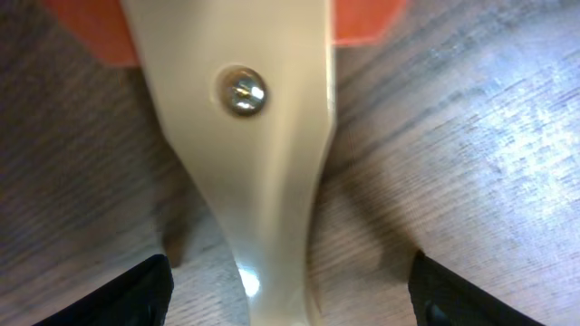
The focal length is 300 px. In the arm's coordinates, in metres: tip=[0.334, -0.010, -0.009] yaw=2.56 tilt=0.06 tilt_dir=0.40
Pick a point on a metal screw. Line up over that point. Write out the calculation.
Metal screw: at (243, 92)
Spot straight below the gripper: (286, 270)
Error right in the image ≈ -0.008 m
Error up in the image ≈ 0.061 m
Image right, in the arm's axes = (cos(yaw), sin(yaw)) = (cos(2.56), sin(2.56)) = (-0.836, 0.549)
Image up, in the arm's axes = (-sin(yaw), cos(yaw)) = (-0.549, -0.836)
Move = error right · image right + error up · image up = -0.008 · (-0.836, 0.549) + 0.061 · (-0.549, -0.836) = (-0.027, -0.055) m
Target = tip + move = (0.334, -0.010) + (-0.027, -0.055) = (0.307, -0.065) m
Distance to move = √((-0.027)² + (-0.055)²) = 0.061 m
Lined up before moving (within 0.02 m)? 0.061 ≥ 0.02, so no
